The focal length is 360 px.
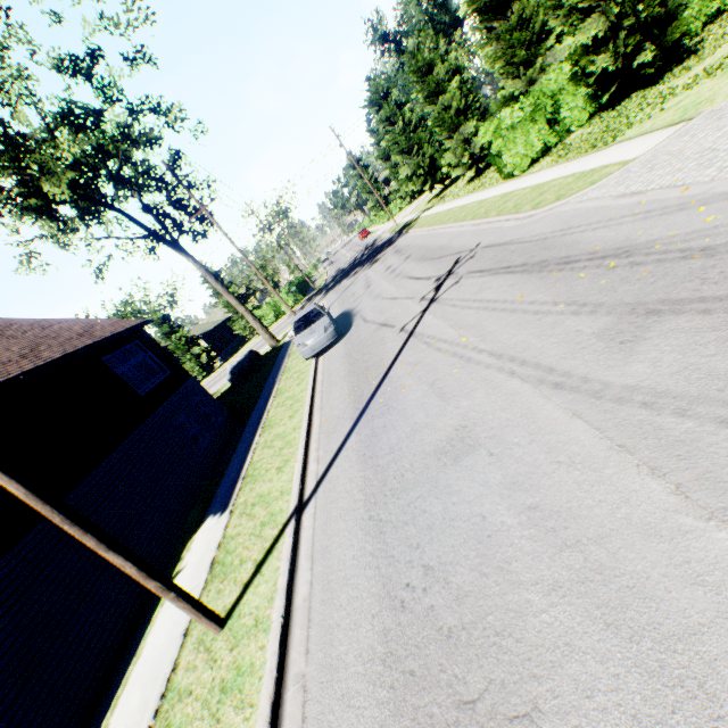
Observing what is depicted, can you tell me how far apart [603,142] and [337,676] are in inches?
635

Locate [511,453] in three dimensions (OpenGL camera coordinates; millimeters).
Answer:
(1796, -1089, -4438)

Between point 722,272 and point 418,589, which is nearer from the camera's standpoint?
point 418,589

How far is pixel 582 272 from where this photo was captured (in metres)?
6.66

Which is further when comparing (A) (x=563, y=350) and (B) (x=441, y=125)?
(B) (x=441, y=125)

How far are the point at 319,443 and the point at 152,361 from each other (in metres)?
14.0

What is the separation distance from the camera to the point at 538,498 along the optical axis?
12.2 feet

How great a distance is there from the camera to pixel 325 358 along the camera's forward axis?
46.9ft

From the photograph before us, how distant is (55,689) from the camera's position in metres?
7.40

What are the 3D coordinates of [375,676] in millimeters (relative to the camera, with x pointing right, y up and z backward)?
(112, -2924, -3408)

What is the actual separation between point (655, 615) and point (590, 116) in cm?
2229

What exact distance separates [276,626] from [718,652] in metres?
4.30

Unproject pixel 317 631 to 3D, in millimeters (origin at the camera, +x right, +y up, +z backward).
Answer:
(-537, -3125, -4246)

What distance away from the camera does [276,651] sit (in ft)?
14.0

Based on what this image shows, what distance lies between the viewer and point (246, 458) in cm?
1059

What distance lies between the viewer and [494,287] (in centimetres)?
883

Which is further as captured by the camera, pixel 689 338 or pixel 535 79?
pixel 535 79

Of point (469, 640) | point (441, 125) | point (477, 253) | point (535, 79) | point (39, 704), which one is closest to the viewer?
point (469, 640)

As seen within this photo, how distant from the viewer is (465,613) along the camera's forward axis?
3.32 metres

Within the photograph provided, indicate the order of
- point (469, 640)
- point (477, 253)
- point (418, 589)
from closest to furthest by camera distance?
point (469, 640)
point (418, 589)
point (477, 253)

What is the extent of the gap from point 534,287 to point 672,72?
1464cm

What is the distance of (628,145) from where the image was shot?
10406 millimetres

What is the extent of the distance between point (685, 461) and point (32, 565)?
1223 centimetres
